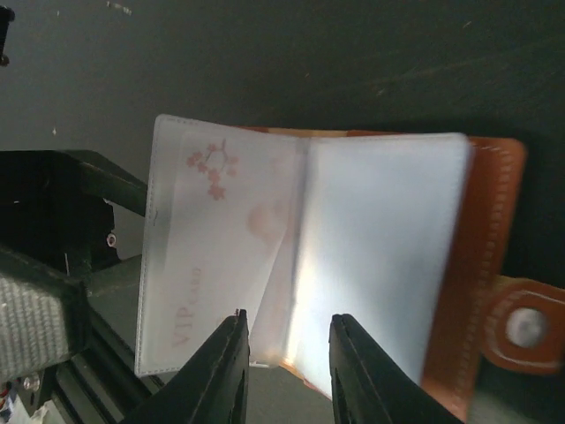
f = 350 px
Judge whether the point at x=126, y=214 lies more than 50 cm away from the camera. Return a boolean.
False
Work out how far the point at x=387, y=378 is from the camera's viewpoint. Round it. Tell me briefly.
6 cm or so.
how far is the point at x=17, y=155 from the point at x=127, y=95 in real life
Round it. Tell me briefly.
They're about 12 cm apart.
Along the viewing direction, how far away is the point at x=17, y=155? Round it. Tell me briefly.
Its depth is about 13 cm.
